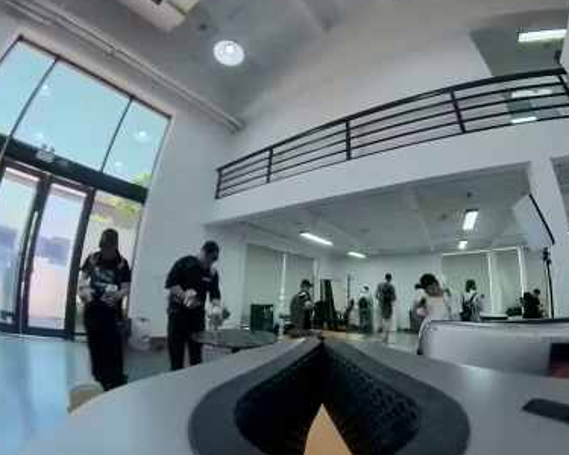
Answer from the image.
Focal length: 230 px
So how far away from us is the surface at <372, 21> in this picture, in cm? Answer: About 242 centimetres
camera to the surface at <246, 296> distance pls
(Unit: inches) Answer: About 162 inches
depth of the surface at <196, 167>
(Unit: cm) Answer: About 357 centimetres
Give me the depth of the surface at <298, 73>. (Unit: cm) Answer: About 307 centimetres
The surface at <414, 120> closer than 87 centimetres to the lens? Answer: Nope
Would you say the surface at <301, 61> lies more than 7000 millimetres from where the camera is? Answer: Nope
